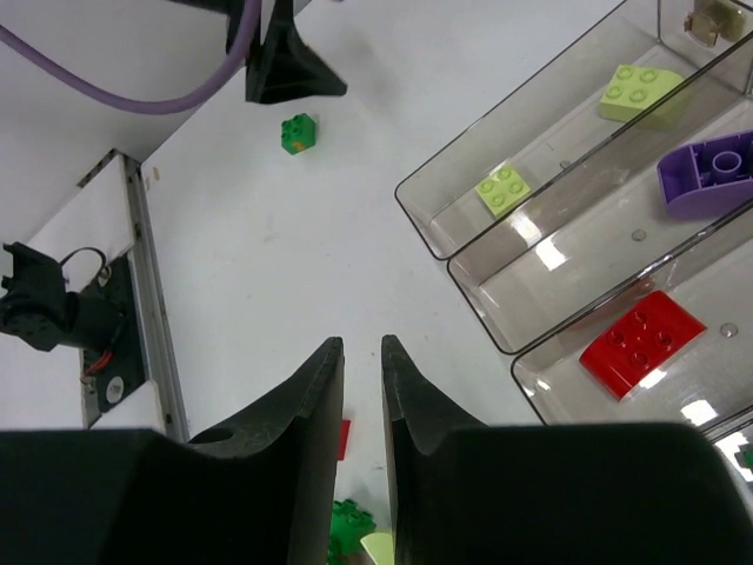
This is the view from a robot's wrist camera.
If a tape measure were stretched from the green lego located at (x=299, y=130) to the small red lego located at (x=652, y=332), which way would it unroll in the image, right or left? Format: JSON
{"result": "right"}
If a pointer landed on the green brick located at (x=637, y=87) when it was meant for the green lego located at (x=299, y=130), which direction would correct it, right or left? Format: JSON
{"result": "left"}
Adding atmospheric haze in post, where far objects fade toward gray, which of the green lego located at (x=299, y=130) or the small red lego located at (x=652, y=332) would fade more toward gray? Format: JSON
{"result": "the green lego"}
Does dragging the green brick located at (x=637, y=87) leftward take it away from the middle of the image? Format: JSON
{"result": "no"}
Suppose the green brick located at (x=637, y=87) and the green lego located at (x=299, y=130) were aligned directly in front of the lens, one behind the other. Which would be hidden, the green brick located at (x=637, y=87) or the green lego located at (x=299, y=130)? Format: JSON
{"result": "the green lego"}
